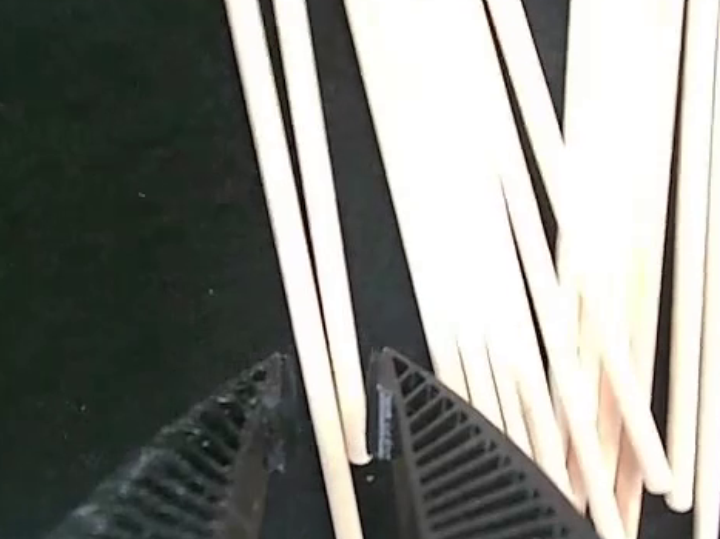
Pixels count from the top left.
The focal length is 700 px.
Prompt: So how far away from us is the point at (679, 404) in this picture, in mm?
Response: 153 millimeters.

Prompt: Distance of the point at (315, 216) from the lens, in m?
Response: 0.143 meters.

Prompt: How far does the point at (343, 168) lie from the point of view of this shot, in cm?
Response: 14.3 centimeters.

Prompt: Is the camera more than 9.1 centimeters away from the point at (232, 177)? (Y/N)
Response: Y.

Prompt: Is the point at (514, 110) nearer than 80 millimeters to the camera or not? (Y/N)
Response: N.

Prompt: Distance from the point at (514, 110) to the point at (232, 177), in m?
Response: 0.059 meters.

